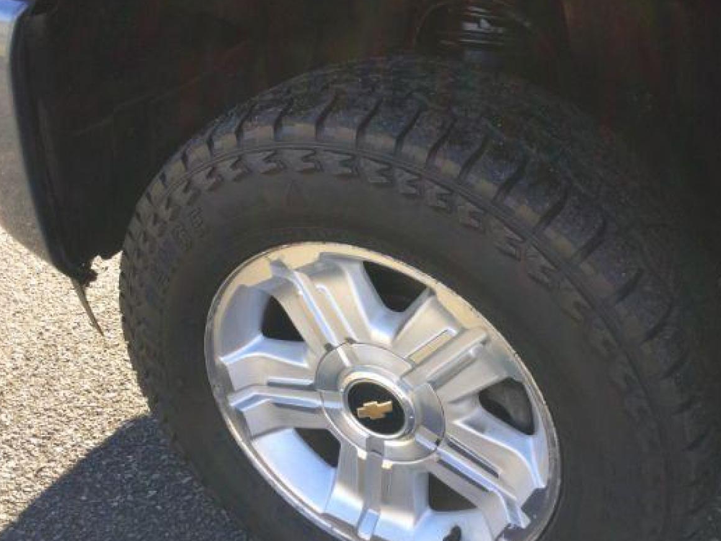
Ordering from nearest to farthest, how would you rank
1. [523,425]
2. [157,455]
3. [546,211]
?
[546,211]
[523,425]
[157,455]

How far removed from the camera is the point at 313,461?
6.45 ft

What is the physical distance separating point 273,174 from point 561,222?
0.47 metres

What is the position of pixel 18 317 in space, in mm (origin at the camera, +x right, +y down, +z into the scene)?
(-1044, 143, 2956)

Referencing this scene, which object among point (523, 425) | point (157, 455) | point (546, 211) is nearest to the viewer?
point (546, 211)

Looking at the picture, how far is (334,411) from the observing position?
1.83m

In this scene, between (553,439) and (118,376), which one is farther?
(118,376)

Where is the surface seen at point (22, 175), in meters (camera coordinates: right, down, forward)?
(-0.65, -0.18, 1.85)

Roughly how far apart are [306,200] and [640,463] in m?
0.66

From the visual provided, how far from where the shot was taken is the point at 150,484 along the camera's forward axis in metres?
2.29

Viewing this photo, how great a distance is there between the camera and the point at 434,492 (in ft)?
6.38

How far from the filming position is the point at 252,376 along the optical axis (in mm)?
1862

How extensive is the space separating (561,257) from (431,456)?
55 cm

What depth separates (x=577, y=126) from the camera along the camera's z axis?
61.2 inches

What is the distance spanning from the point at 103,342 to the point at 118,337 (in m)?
0.05

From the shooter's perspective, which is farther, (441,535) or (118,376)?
(118,376)

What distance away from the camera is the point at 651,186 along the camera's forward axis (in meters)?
1.57

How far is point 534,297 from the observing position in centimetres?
141

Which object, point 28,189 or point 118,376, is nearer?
point 28,189

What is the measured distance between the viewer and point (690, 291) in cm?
148

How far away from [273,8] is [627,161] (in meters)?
0.84

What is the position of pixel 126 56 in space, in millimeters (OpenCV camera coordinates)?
(-465, -425, 1916)

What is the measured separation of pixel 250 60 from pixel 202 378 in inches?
27.4
